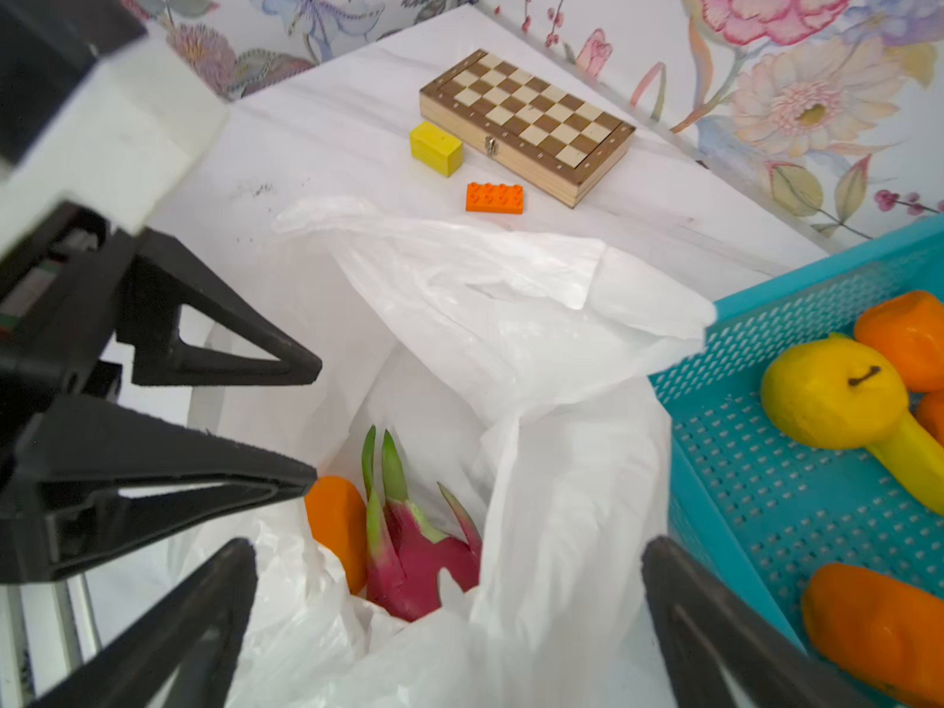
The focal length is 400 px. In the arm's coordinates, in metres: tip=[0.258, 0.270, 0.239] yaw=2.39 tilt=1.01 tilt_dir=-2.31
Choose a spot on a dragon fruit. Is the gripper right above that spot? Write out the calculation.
Dragon fruit: at (413, 549)
Spot straight below the gripper: (447, 577)
Gap right in the picture ≈ -0.021 m
Gap up in the picture ≈ 0.015 m
Picture right, in the arm's axes = (cos(yaw), sin(yaw)) = (cos(2.39), sin(2.39)) = (-0.731, 0.683)
Picture up, in the arm's axes = (-sin(yaw), cos(yaw)) = (-0.683, -0.731)
Move = gap right · picture right + gap up · picture up = -0.021 · (-0.731, 0.683) + 0.015 · (-0.683, -0.731) = (0.005, -0.025) m
New position = tip + move = (0.258, 0.270) + (0.005, -0.025) = (0.263, 0.245) m
Length of the move = √(0.005² + (-0.025)²) = 0.025 m
Lined up (within 0.02 m)? 0.025 ≥ 0.02, so no
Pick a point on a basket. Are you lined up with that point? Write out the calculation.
Basket: at (779, 507)
Spot straight below the gripper: (447, 577)
Gap right in the picture ≈ 0.253 m
Gap up in the picture ≈ 0.042 m
Picture right, in the arm's axes = (cos(yaw), sin(yaw)) = (cos(2.39), sin(2.39)) = (-0.731, 0.683)
Picture up, in the arm's axes = (-sin(yaw), cos(yaw)) = (-0.683, -0.731)
Move = gap right · picture right + gap up · picture up = 0.253 · (-0.731, 0.683) + 0.042 · (-0.683, -0.731) = (-0.214, 0.142) m
New position = tip + move = (0.258, 0.270) + (-0.214, 0.142) = (0.044, 0.412) m
Length of the move = √((-0.214)² + 0.142²) = 0.257 m
Lined up (within 0.02 m)? 0.257 ≥ 0.02, so no
